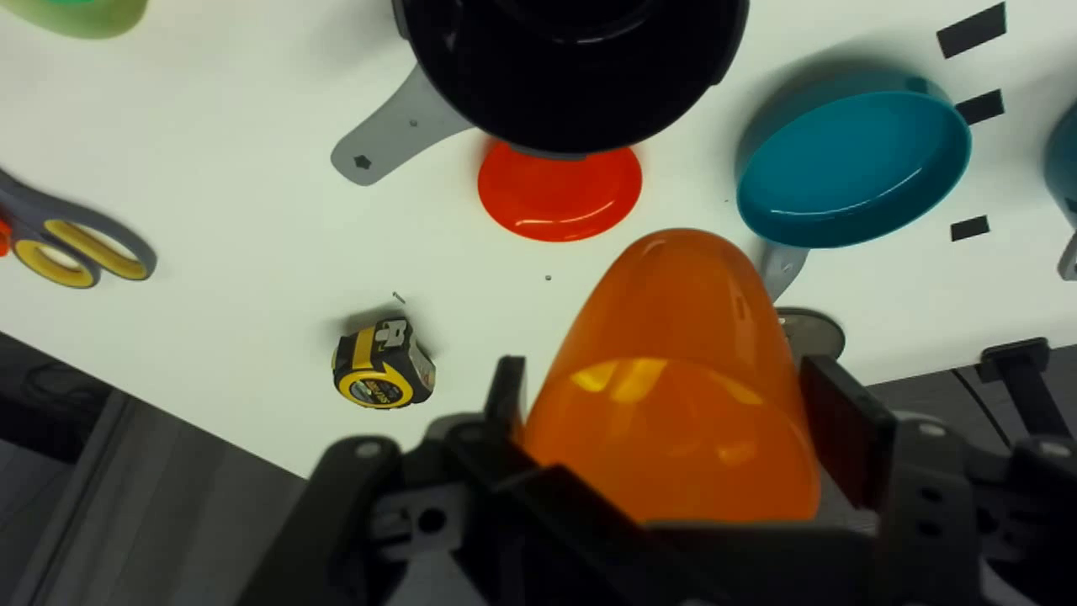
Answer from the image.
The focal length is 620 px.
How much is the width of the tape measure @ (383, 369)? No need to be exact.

~0.07 metres

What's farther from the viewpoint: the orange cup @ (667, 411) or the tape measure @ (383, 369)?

the tape measure

